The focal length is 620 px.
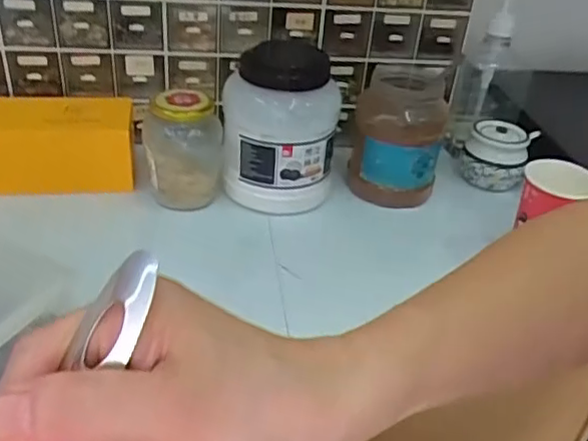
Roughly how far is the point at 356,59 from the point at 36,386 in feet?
2.582

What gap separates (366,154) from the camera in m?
0.824

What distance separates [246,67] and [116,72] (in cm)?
24.2

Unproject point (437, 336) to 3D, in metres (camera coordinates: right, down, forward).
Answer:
(0.056, 0.045, 0.241)

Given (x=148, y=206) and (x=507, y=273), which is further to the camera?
(x=148, y=206)

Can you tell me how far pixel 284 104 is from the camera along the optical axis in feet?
2.474

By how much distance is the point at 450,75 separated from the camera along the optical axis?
0.843 metres

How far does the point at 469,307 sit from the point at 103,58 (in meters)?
0.739

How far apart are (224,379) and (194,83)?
0.769 meters

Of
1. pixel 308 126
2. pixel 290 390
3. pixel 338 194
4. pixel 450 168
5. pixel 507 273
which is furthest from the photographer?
pixel 450 168

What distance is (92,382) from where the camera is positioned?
7.45 inches

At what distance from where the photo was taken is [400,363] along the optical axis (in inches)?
9.14

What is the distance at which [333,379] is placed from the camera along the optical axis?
21.2cm

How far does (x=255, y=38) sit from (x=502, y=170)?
1.328ft

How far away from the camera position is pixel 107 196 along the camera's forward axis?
0.824m

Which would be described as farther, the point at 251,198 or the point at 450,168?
the point at 450,168

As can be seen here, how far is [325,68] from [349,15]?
0.466 ft

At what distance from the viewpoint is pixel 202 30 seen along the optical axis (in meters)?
0.862

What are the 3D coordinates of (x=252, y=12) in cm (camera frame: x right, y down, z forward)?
(-5.6, -28.3, 83.9)

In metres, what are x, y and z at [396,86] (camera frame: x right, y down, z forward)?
(0.135, -0.177, 0.814)

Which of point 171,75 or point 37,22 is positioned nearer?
point 37,22

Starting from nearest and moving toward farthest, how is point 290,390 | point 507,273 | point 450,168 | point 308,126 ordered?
point 290,390 < point 507,273 < point 308,126 < point 450,168

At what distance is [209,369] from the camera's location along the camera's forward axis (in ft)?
0.638
